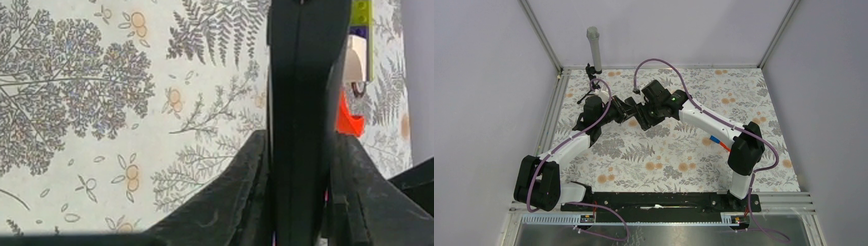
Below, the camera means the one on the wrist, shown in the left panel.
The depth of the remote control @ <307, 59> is 88 millimeters.
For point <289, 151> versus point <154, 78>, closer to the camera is point <289, 151>.
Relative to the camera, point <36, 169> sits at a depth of 301 millimeters.
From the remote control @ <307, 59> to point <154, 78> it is 283 millimeters.
